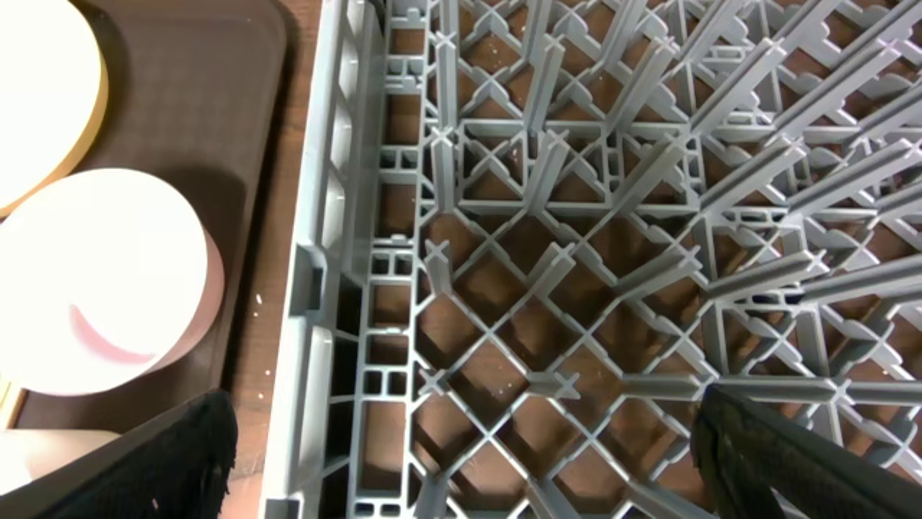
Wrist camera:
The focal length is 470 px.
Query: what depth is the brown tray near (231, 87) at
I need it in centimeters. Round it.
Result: 32 cm.
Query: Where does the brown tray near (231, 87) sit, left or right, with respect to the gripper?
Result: Left.
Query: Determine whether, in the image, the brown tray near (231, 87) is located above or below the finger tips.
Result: Above.
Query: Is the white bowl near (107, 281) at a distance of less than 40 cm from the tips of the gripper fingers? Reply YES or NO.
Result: YES.
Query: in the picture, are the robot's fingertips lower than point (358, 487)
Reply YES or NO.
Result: NO.
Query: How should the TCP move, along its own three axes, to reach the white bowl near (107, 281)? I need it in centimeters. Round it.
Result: Left: 21 cm, down: 6 cm, forward: 18 cm.
